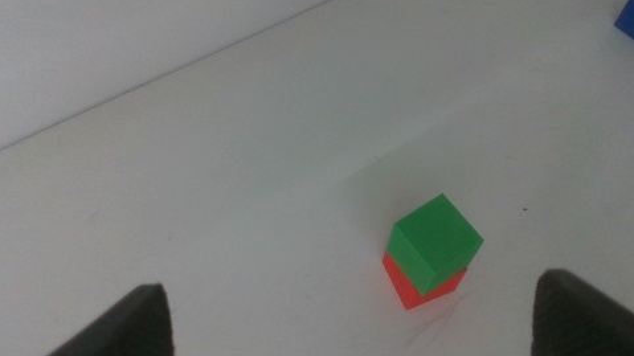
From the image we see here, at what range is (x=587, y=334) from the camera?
9.4 cm

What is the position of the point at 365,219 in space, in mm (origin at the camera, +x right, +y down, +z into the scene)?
(48, 40, 586)

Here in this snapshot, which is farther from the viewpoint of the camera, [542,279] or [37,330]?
[37,330]

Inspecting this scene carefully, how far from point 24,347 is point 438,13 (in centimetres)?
57.2

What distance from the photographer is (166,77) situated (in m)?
0.683

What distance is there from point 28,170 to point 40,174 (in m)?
0.014

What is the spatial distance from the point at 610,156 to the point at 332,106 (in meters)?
0.298

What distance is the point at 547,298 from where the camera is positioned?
0.108 m

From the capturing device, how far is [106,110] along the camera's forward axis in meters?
0.660

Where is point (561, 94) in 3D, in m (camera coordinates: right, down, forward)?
(0.276, -0.094, 0.665)

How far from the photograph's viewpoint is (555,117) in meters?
0.647

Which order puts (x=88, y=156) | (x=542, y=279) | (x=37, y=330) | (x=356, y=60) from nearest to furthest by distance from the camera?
(x=542, y=279) → (x=37, y=330) → (x=88, y=156) → (x=356, y=60)

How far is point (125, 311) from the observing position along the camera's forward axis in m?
0.104

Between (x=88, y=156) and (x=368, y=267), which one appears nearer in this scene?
(x=368, y=267)

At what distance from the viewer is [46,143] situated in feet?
2.095

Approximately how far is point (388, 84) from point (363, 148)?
95 millimetres

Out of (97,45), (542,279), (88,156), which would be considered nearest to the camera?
(542,279)

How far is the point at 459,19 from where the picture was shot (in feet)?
2.404

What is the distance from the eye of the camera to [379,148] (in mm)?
633

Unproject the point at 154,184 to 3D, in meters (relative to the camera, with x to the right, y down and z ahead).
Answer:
(-0.163, 0.007, 0.611)

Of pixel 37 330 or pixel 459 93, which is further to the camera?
pixel 459 93

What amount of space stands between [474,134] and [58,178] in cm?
43.2

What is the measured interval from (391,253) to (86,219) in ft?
0.978
